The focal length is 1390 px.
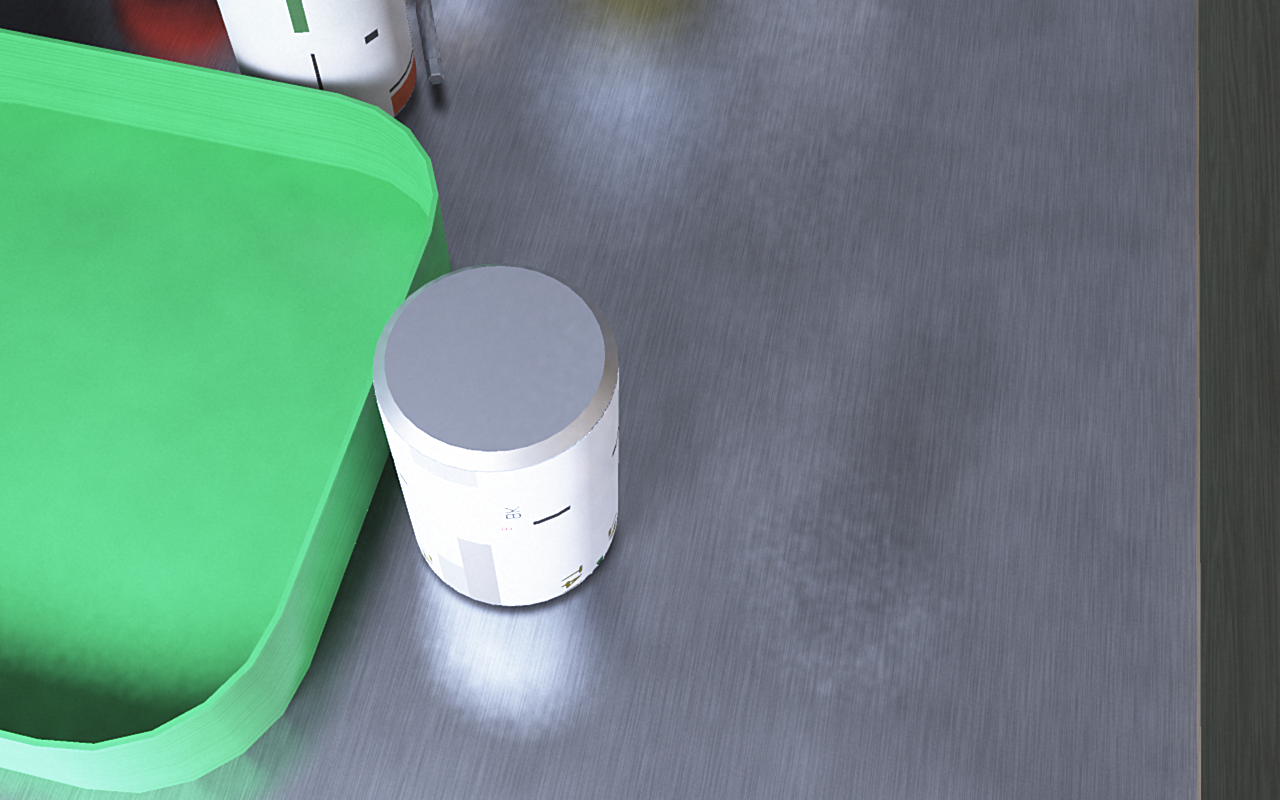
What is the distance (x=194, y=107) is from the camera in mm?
579

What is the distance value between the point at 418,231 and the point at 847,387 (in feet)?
0.611

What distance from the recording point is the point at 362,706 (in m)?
0.475

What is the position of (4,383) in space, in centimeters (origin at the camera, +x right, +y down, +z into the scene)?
(-24.3, -0.6, 53.4)

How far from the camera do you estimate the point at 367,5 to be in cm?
54.6

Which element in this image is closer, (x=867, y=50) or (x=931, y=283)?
(x=931, y=283)

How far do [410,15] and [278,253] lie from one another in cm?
14.4

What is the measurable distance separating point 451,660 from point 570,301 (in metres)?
0.140

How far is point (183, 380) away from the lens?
0.536 m

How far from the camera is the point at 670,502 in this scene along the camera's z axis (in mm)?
516

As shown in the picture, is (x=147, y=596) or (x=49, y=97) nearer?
(x=147, y=596)

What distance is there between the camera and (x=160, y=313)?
0.551 meters

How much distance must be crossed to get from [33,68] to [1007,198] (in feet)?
1.353

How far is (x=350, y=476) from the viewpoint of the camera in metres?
0.483

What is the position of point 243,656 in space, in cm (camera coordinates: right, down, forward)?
(-13.6, 8.8, 48.0)

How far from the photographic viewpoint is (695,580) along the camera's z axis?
50.0 centimetres

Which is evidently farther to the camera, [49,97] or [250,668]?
[49,97]

